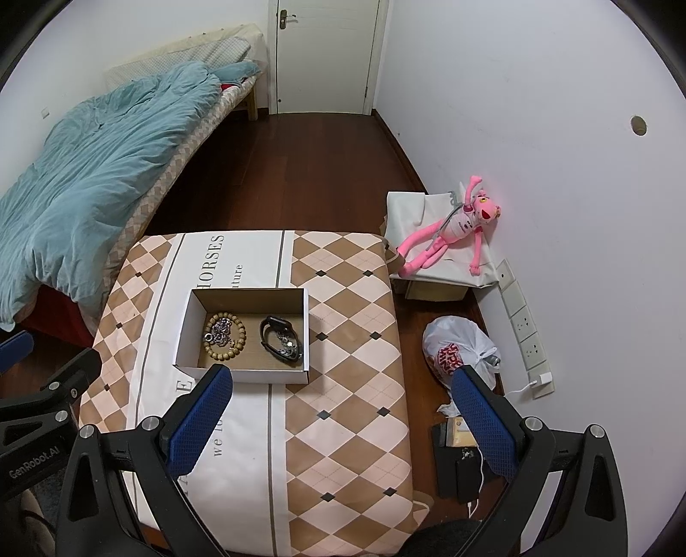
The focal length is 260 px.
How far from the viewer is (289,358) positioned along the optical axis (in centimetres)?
35.5

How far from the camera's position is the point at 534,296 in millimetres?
598

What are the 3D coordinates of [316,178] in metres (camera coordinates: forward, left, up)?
(1.377, 0.135, 0.630)

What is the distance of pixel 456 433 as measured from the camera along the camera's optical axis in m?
0.64

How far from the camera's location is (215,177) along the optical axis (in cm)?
134.2

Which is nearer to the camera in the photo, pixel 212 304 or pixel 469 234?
pixel 212 304

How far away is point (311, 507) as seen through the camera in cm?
25.9

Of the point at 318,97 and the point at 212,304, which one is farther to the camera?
the point at 318,97

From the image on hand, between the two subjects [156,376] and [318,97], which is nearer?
[156,376]

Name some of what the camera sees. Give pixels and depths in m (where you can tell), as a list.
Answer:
- wooden bead bracelet (224, 336)
- pink plush toy (450, 227): 0.827 m
- white cardboard box (185, 330): 0.322 m
- white plastic bag (458, 351): 0.677 m
- checked table (356, 342): 0.398 m
- black watch (279, 339): 0.388 m

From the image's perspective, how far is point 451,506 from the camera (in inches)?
21.86

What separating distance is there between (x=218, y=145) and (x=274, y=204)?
3.040 ft

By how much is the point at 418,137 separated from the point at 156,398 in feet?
5.14

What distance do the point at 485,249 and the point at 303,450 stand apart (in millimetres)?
814

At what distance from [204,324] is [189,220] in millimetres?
999

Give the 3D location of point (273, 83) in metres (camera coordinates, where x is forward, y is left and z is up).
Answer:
(1.677, 0.570, 1.768)

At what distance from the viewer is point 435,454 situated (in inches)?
25.81

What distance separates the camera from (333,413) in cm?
33.7
